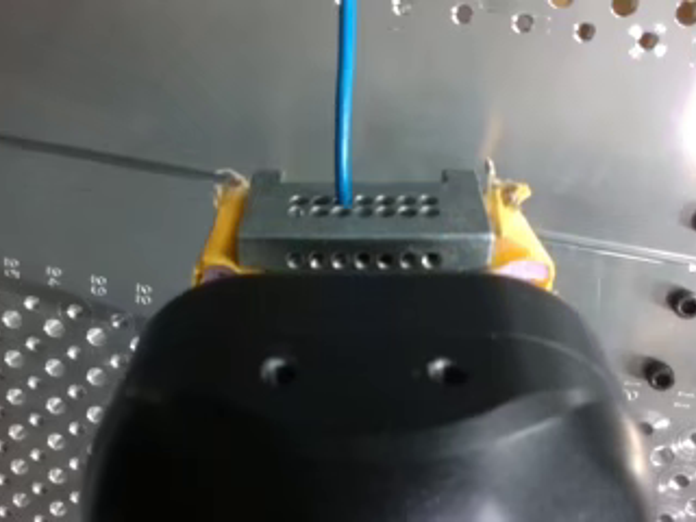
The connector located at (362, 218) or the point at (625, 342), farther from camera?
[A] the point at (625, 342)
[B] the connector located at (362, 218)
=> [A] the point at (625, 342)
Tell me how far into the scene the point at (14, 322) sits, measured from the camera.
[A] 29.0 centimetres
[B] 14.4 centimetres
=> [A] 29.0 centimetres
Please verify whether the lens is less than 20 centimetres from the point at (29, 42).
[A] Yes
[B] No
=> [B] No
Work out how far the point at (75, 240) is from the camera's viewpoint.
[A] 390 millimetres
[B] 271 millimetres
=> [B] 271 millimetres
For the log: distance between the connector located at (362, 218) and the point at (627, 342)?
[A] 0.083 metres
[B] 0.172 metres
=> [B] 0.172 metres
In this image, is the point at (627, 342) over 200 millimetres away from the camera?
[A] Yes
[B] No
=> [A] Yes
